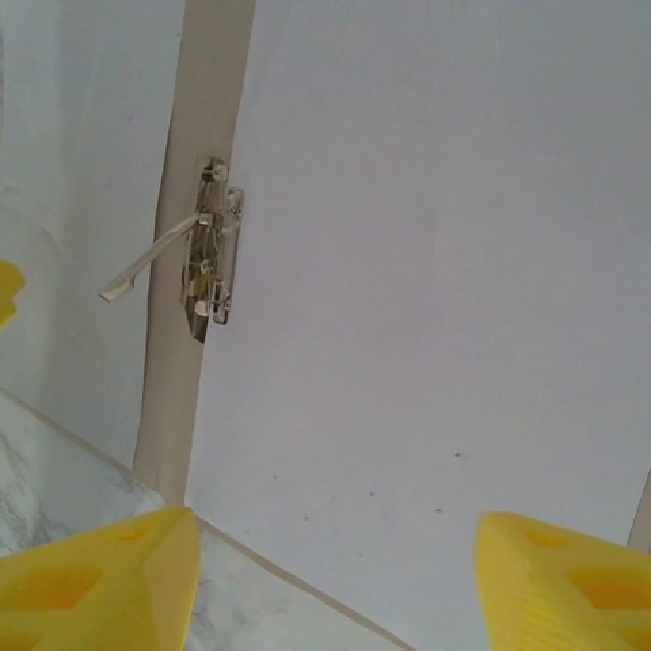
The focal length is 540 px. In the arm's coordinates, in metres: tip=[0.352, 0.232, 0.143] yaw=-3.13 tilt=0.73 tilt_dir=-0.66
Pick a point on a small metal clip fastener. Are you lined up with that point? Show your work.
Small metal clip fastener: at (212, 229)
Where the gripper would land if lowered vertically: (535, 426)
Offset right in the image ≈ -0.166 m
Offset up in the image ≈ 0.089 m
Image right, in the arm's axes = (cos(yaw), sin(yaw)) = (cos(-3.13), sin(-3.13)) = (-1.000, -0.012)
Image up, in the arm's axes = (-sin(yaw), cos(yaw)) = (0.012, -1.000)
Move = offset right × image right + offset up × image up = -0.166 × (-1.000, -0.012) + 0.089 × (0.012, -1.000) = (0.167, -0.087) m
Goal = tip + move = (0.352, 0.232) + (0.167, -0.087) = (0.519, 0.145) m
Distance to move = √(0.167² + (-0.087)²) = 0.188 m
Lined up (within 0.02 m)? 0.188 ≥ 0.02, so no
